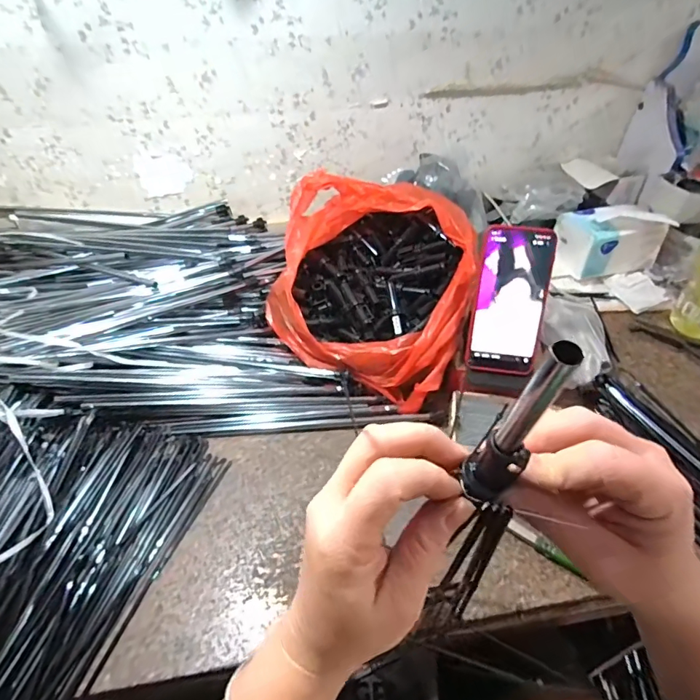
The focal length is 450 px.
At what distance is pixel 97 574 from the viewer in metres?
0.408

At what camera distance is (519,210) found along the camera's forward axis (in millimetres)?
745

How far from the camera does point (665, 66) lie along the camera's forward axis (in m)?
0.764

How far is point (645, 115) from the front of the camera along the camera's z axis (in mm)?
781

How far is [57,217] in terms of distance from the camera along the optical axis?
28.49 inches

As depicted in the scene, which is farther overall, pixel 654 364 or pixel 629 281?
pixel 629 281

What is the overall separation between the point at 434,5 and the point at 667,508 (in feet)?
2.346

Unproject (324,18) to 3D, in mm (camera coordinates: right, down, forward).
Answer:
(-35, -457, 618)

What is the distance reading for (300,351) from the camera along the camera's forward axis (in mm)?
569

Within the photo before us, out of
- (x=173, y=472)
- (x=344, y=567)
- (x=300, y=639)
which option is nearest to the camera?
(x=344, y=567)

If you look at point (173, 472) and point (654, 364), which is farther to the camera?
point (654, 364)

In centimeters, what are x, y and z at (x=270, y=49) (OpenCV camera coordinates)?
(-11.3, -42.6, 63.4)

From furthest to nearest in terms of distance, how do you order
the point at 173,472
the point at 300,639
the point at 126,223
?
the point at 126,223
the point at 173,472
the point at 300,639

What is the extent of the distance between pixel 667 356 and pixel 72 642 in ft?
2.543

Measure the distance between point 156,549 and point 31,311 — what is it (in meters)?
0.341

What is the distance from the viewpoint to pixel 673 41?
2.437ft

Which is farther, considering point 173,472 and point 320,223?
point 320,223

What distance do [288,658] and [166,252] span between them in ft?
2.038

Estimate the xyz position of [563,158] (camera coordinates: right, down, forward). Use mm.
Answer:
(405, -364, 849)

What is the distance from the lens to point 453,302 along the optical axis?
526 mm

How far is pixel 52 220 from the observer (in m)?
0.718

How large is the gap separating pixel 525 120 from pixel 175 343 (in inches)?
27.47

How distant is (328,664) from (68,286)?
2.094ft
